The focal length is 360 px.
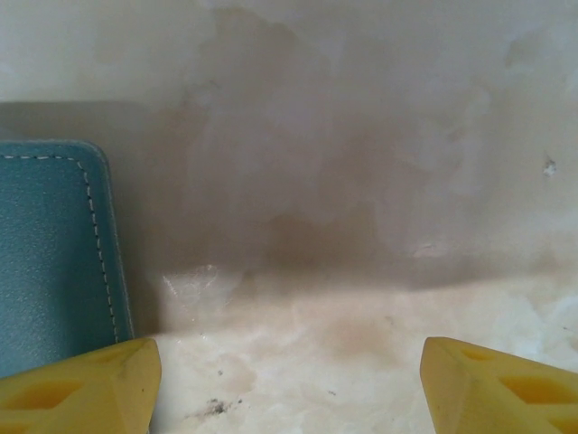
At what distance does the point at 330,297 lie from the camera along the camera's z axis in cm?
10.7

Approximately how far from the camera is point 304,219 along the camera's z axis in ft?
0.316

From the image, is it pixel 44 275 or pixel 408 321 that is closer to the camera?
pixel 44 275

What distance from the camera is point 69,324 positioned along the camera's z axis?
8.9 centimetres

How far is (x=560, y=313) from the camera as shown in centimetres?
12.6

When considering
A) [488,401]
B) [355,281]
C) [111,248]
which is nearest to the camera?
[488,401]

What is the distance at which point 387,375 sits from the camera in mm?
124

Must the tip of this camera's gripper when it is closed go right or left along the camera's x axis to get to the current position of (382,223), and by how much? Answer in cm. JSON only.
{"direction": "right", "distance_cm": 2.6}

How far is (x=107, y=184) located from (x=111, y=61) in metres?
0.027

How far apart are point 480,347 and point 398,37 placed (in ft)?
0.245

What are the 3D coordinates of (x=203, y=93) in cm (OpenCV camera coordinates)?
(-1.9, -2.9, 8.1)

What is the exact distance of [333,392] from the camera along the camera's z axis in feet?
0.402

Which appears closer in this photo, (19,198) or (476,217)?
(19,198)

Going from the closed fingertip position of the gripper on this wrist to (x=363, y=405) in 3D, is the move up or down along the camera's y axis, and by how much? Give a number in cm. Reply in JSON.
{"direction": "down", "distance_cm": 3.1}

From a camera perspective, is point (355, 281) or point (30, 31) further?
point (355, 281)

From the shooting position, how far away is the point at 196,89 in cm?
8.0

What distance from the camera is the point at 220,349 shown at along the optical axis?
108mm

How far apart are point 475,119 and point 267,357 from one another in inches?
3.61

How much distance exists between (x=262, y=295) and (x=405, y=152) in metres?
0.056

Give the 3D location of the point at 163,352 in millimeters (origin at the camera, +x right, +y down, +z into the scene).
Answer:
(-37, 39, 105)

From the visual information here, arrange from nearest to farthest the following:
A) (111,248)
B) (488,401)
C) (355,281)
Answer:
(488,401)
(111,248)
(355,281)

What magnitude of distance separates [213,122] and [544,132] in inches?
3.56

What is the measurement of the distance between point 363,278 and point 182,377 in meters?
0.063

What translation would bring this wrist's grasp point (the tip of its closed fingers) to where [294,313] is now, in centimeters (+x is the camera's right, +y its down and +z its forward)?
(0.1, -0.7, 1.4)

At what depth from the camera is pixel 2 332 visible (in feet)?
0.286

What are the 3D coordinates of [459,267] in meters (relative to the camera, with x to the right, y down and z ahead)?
(0.053, 0.015, 0.111)

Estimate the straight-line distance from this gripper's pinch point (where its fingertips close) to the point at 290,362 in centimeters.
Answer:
2.3
